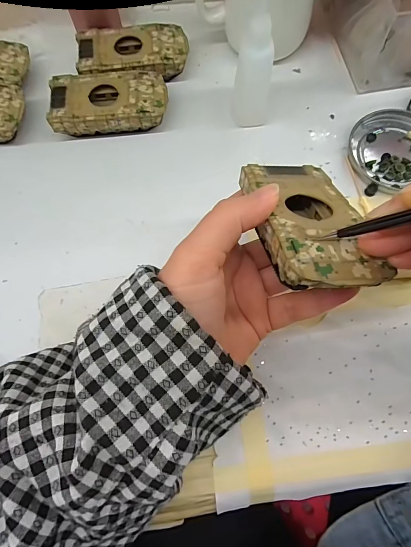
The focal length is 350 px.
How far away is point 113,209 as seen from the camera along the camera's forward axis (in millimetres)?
281

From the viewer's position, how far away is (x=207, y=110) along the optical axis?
0.313 metres

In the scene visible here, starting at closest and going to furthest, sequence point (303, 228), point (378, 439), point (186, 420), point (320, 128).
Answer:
point (186, 420) → point (303, 228) → point (378, 439) → point (320, 128)

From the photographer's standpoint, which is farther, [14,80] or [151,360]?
[14,80]

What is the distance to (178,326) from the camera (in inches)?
5.51

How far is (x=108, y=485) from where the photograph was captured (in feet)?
0.451

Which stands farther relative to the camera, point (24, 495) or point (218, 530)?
point (218, 530)

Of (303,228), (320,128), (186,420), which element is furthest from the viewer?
(320,128)

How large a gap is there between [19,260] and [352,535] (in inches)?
15.91

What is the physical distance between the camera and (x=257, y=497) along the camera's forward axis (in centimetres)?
21.7

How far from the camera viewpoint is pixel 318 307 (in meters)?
0.180

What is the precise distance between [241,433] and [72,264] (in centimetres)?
17.2

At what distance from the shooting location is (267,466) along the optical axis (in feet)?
0.714

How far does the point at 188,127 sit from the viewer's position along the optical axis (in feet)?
1.015

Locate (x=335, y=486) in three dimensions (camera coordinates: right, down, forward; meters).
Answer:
(0.082, 0.135, 0.219)

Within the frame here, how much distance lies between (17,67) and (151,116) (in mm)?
135

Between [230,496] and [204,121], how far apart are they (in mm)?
292

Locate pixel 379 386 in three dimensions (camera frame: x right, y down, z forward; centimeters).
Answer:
(11.6, 7.6, 23.1)

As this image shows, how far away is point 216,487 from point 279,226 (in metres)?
0.165

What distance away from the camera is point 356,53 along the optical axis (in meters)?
0.307

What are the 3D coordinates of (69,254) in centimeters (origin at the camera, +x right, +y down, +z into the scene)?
(-10.5, -1.5, 26.8)

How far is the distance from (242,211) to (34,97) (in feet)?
0.887

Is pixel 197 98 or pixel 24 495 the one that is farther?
pixel 197 98
